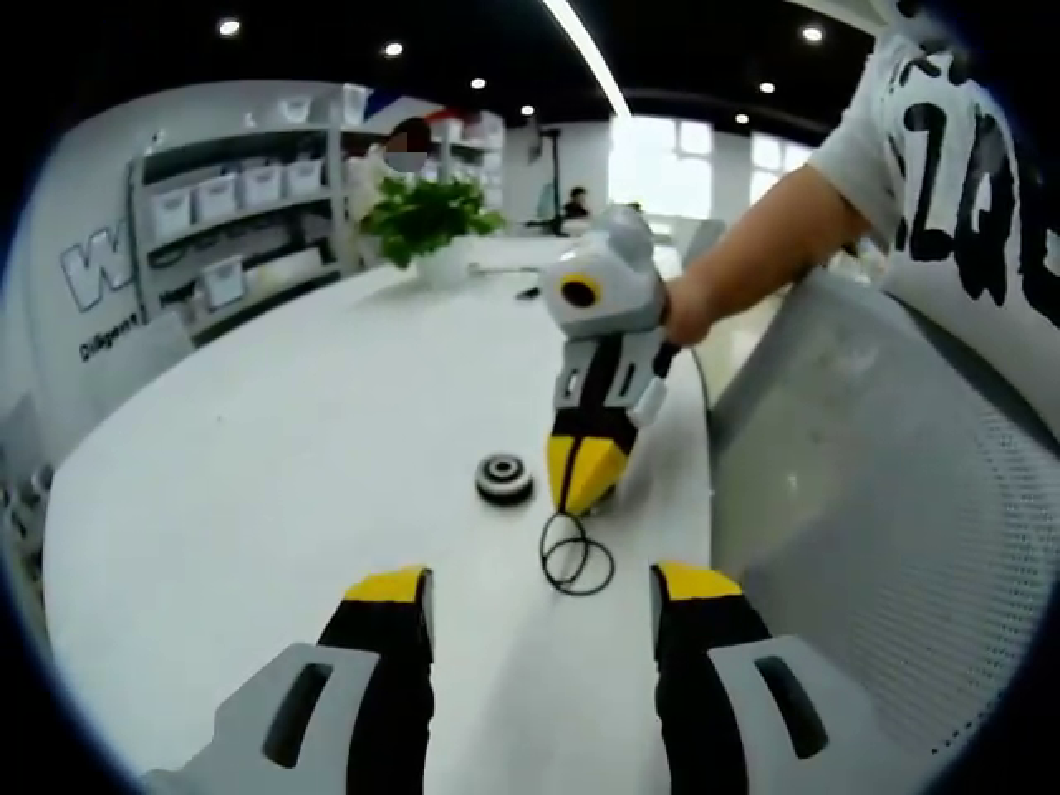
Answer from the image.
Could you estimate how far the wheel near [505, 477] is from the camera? 24.9 cm
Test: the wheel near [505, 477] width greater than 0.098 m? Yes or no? No
